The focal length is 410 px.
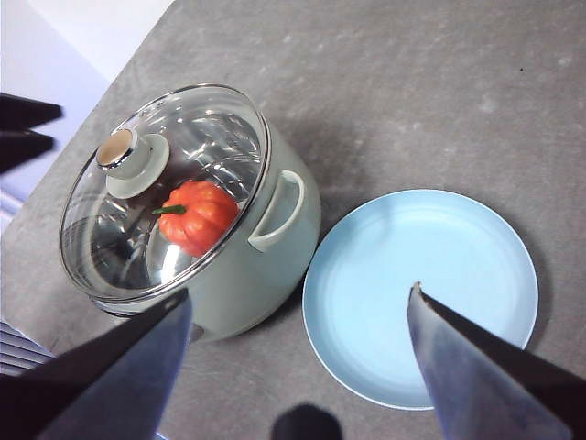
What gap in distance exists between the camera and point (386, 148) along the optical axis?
478 millimetres

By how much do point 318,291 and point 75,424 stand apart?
1.129 feet

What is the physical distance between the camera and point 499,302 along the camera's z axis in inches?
13.47

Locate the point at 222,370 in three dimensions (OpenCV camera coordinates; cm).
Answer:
(-8.1, 15.8, 43.0)

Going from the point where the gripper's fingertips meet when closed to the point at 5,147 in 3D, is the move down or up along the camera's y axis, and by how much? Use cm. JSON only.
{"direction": "up", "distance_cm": 6.9}

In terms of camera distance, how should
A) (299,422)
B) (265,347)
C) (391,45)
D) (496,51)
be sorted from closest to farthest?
(299,422) → (265,347) → (496,51) → (391,45)

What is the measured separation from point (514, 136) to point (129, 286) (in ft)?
1.320

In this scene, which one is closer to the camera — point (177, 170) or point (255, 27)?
point (177, 170)

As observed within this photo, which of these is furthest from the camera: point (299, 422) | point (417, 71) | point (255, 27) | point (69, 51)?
point (69, 51)

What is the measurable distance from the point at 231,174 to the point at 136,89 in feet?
1.541

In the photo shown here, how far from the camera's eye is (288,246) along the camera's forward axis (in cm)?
37.9

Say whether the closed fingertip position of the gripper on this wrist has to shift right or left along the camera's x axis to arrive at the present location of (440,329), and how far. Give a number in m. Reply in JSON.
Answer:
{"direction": "right", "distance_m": 0.036}

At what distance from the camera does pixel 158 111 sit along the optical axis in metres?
0.458

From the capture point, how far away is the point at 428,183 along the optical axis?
43.0 cm

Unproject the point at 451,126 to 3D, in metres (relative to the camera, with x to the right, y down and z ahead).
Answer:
(0.165, -0.100, 0.453)

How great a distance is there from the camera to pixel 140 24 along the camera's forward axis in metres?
1.175

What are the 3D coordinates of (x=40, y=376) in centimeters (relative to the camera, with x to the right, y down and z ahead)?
(-4.7, 2.9, 7.5)

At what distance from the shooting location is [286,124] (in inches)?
22.78

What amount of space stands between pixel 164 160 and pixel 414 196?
0.776 feet

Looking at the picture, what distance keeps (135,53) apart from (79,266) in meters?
0.702

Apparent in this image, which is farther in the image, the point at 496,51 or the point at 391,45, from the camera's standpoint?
the point at 391,45

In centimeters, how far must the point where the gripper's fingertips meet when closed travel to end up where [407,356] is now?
25.5

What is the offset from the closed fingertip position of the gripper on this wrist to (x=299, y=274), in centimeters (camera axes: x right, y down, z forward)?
(0.0, 2.9, 27.4)

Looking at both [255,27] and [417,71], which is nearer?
[417,71]

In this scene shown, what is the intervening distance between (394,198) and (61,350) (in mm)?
475

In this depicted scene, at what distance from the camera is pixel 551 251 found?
347 mm

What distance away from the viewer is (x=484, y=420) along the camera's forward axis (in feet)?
0.292
